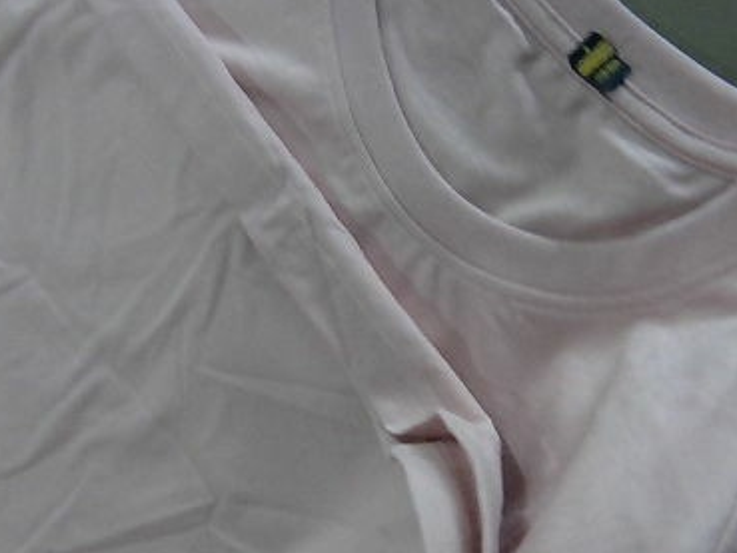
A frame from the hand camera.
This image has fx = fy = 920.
How much distance lies between point (368, 56) and the collar near (592, 260), point to point? (Unit: millimetres) Number only. It may not be in the frame, in which case answer "missing".
Answer:
98
